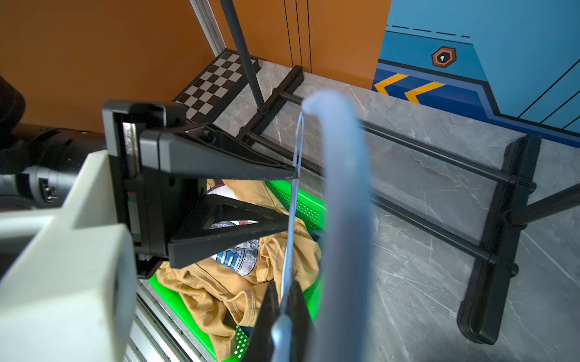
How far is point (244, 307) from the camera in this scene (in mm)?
303

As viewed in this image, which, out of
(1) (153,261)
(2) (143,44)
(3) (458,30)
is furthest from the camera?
(2) (143,44)

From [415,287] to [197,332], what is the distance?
0.37 m

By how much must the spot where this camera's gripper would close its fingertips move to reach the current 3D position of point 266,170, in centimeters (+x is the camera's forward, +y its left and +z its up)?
(3.2, 1.1, 5.4)

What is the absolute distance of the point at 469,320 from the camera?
308mm

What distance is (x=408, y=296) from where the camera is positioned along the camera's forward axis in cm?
35.5

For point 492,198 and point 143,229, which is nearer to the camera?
point 143,229

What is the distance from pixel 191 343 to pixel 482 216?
60.8 cm

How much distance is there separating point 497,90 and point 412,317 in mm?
475

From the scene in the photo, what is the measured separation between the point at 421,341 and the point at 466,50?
0.52 meters

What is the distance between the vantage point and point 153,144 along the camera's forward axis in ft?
0.34

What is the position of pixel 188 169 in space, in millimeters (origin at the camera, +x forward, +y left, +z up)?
(109, 51, 3)

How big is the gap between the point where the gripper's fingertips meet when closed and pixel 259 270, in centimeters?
23.7

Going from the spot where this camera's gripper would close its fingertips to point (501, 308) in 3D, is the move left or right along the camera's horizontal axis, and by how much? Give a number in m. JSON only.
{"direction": "right", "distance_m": 0.319}

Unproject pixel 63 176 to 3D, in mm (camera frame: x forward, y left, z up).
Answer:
(115, 125, 0)

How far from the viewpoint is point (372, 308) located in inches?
14.04

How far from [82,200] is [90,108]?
720 mm

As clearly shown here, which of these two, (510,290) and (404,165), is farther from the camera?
(404,165)

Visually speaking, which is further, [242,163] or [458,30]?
[458,30]

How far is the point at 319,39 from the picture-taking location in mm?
574

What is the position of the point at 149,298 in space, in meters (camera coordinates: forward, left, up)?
(0.440, 0.290, -0.247)

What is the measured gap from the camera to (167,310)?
418 millimetres

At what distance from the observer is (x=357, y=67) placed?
573mm

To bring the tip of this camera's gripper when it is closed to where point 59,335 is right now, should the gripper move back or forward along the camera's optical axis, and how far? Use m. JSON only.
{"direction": "back", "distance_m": 0.049}

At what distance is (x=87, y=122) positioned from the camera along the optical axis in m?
0.58

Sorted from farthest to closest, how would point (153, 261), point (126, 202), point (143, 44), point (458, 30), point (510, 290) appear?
point (143, 44)
point (458, 30)
point (510, 290)
point (153, 261)
point (126, 202)

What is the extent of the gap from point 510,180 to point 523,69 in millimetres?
205
